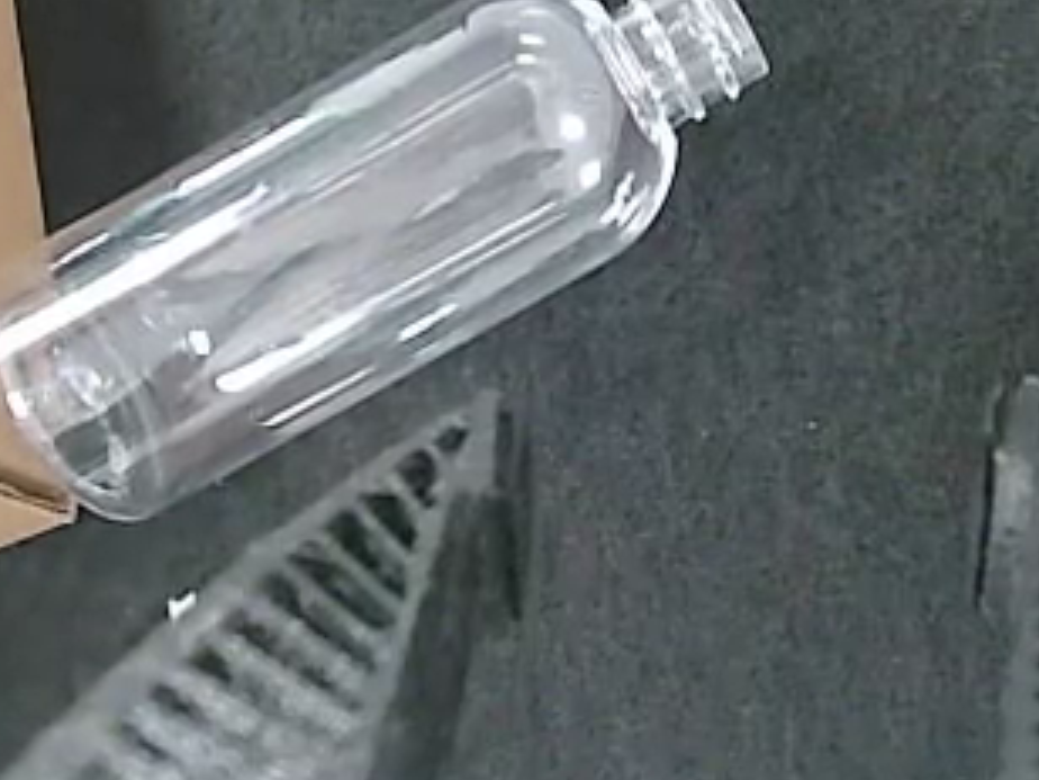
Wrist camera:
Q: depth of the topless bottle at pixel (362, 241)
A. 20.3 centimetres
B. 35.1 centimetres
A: A.
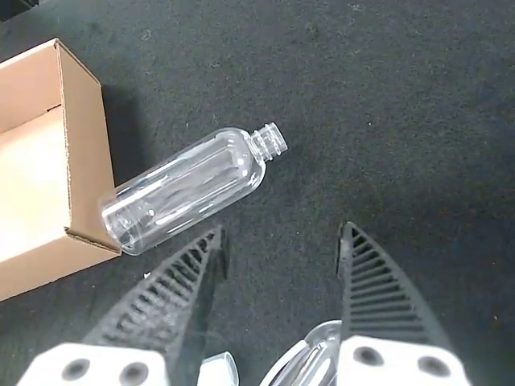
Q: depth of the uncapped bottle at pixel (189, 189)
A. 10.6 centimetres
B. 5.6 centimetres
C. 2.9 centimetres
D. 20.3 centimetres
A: D.
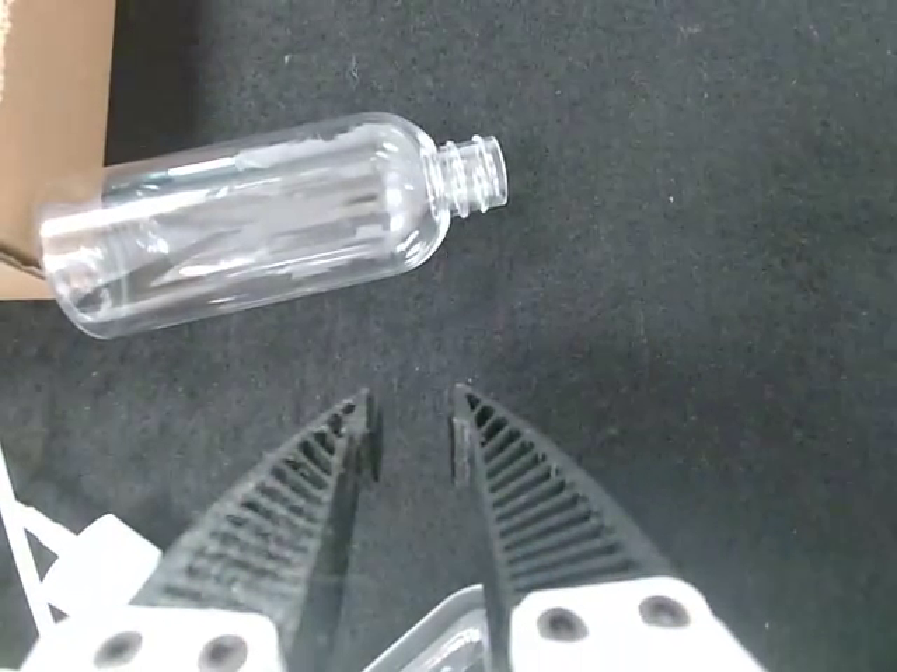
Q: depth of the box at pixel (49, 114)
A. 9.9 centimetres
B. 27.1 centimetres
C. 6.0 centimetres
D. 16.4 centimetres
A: D.
